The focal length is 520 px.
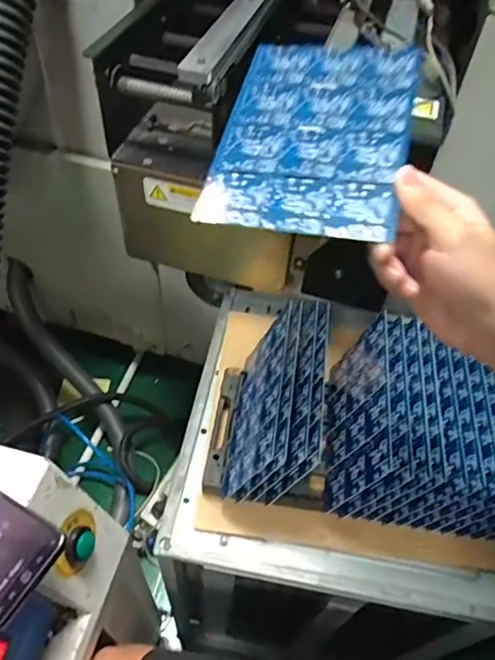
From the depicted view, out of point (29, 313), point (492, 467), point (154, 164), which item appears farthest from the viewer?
point (29, 313)

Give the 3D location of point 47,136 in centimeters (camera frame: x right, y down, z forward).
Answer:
(-35.0, -33.9, 90.3)

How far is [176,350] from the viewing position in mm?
1228

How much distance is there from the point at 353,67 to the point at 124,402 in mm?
987

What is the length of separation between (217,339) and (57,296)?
2.180 ft

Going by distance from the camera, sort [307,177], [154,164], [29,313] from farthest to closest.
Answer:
[29,313] > [154,164] > [307,177]

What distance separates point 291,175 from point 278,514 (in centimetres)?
37.4

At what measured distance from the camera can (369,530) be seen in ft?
1.87

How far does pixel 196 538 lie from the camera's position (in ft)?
1.85

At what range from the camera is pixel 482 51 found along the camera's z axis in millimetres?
589

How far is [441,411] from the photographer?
1.670 feet

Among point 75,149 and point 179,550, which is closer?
point 179,550

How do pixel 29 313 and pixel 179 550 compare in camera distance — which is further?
pixel 29 313

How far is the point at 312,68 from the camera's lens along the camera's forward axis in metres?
0.42

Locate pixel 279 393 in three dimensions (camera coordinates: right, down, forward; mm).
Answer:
(32, 63, 513)

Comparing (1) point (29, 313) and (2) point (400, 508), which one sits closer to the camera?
(2) point (400, 508)

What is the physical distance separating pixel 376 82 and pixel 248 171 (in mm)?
127

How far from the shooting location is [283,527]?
1.850ft

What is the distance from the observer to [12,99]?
2.097 ft

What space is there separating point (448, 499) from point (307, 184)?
0.33 meters

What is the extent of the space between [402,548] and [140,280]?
2.466ft

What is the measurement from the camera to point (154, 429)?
1232 mm

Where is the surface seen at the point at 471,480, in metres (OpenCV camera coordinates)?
(0.203, 0.136, 0.467)
